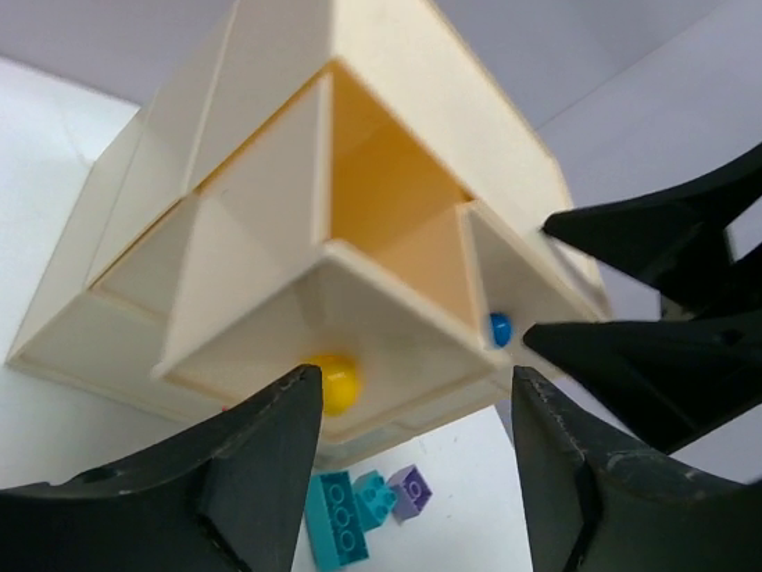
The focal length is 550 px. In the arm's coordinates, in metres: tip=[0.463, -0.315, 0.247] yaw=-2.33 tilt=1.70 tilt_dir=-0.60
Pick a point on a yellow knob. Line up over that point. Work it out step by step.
Yellow knob: at (340, 379)
Going straight down, the gripper lands at: (358, 410)
Offset right in the picture ≈ -0.010 m
Offset up in the picture ≈ 0.003 m
Picture right, in the arm's axes = (cos(yaw), sin(yaw)) = (cos(-2.33), sin(-2.33)) = (-0.688, -0.725)
Picture up, in the arm's axes = (-sin(yaw), cos(yaw)) = (0.725, -0.688)
Move = offset right × picture right + offset up × picture up = -0.010 × (-0.688, -0.725) + 0.003 × (0.725, -0.688) = (0.009, 0.005) m
Goal = tip + move = (0.463, -0.315) + (0.009, 0.005) = (0.472, -0.310) m
Distance to move = √(0.009² + 0.005²) = 0.010 m
Already lined up (within 0.02 m)? 0.010 < 0.02, so yes
